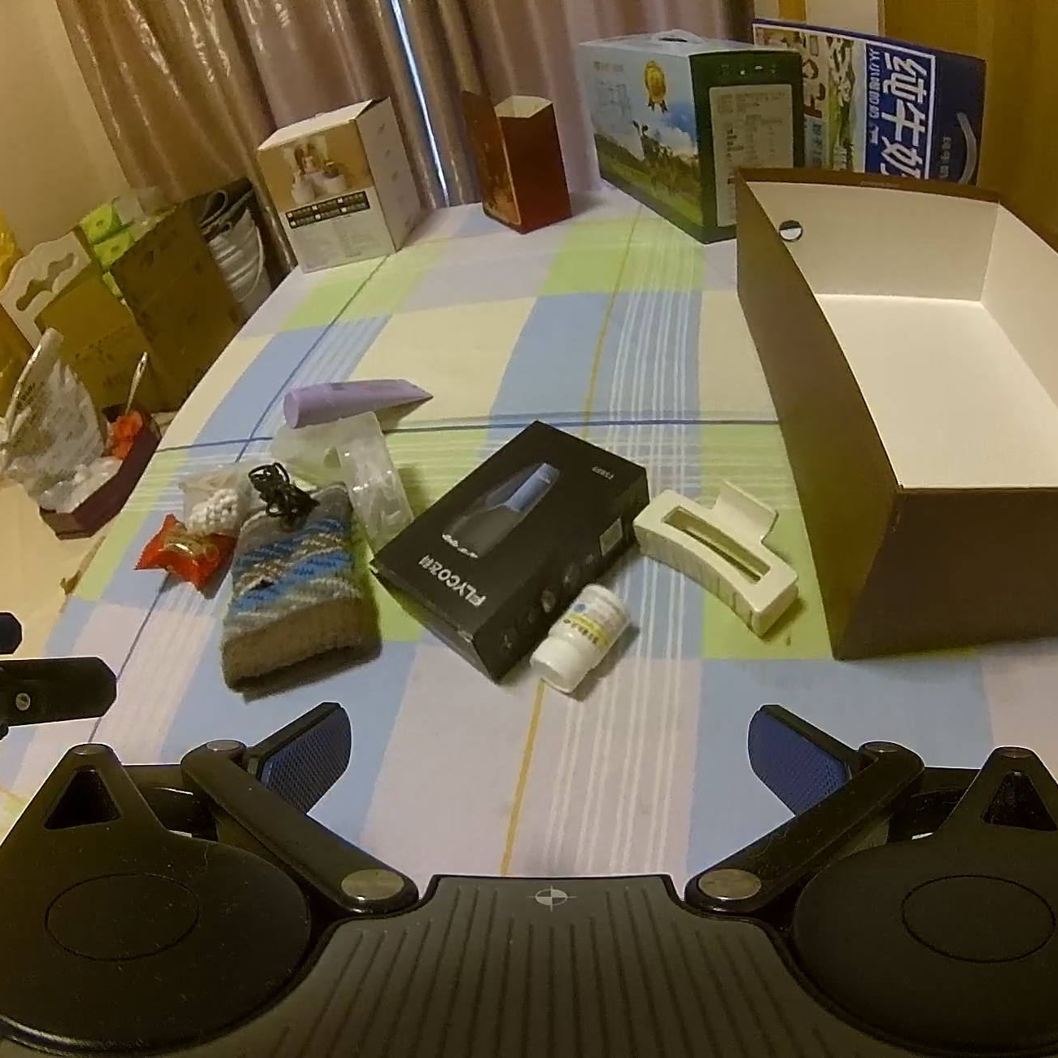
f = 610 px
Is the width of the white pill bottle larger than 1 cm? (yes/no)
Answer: Yes.
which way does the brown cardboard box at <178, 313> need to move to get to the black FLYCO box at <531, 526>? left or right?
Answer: Right.
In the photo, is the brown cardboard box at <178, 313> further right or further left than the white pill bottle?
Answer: Left.
